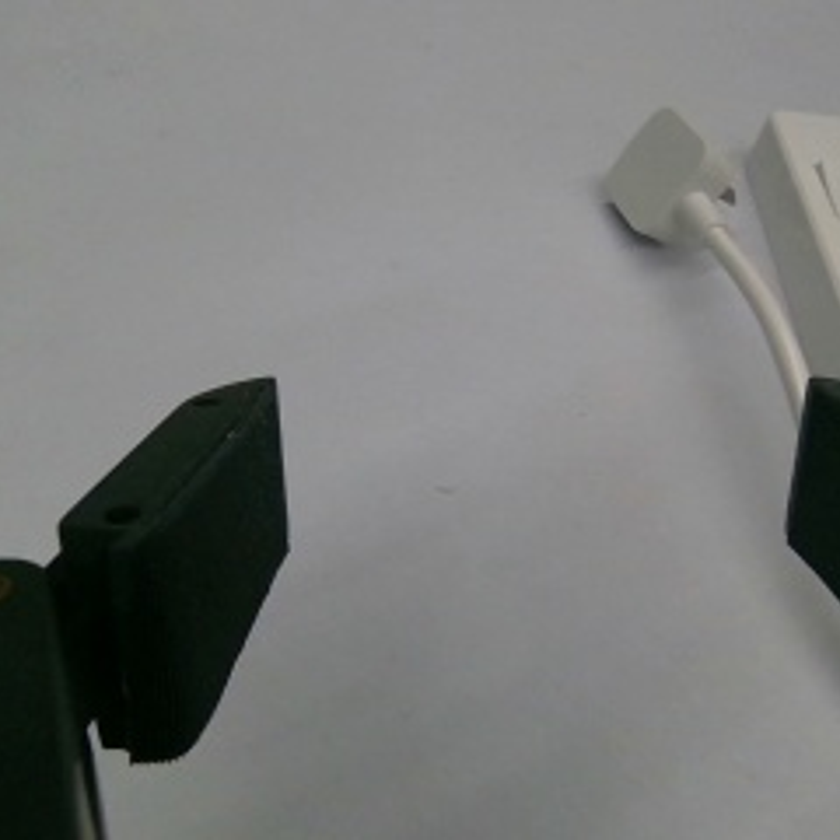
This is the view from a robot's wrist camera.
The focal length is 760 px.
| the plug located at (x=666, y=183) breadth | 3.5 centimetres. |
